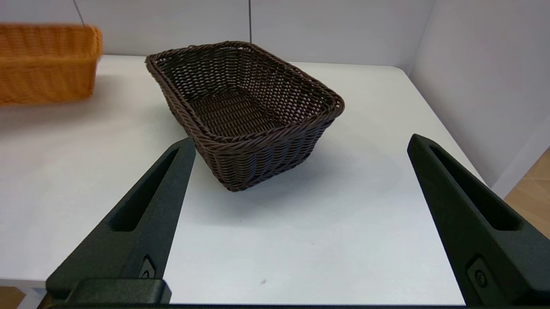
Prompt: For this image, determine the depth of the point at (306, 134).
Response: The estimated depth of the point at (306, 134) from the camera is 35.0 centimeters.

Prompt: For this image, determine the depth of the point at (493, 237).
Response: The estimated depth of the point at (493, 237) from the camera is 7.4 centimeters.

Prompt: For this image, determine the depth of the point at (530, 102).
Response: The estimated depth of the point at (530, 102) from the camera is 38.4 centimeters.

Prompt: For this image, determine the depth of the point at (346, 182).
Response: The estimated depth of the point at (346, 182) from the camera is 40.1 centimeters.

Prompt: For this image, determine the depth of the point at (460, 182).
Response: The estimated depth of the point at (460, 182) from the camera is 9.6 centimeters.

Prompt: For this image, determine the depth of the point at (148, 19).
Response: The estimated depth of the point at (148, 19) from the camera is 66.0 centimeters.

